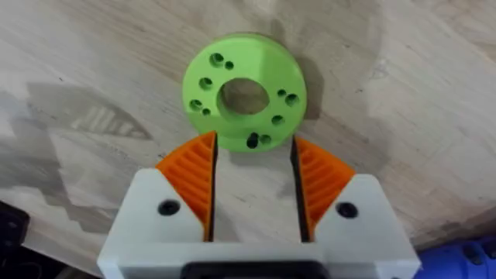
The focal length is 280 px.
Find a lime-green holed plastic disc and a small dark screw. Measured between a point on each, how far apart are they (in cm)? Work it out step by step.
Lime-green holed plastic disc: at (243, 56), depth ≈ 18.2 cm
Small dark screw: at (346, 209), depth ≈ 11.7 cm
Gap in the image plane ≈ 9.2 cm
Depth gap = 18.2 - 11.7 = 6.5 cm
Straight-line distance = sqrt(gap in the image plane^2 + depth gap^2) = sqrt(9.2^2 + 6.5^2) = 11.3 cm
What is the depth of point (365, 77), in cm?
20.1
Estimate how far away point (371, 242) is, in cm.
10.3
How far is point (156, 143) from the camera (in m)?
0.250
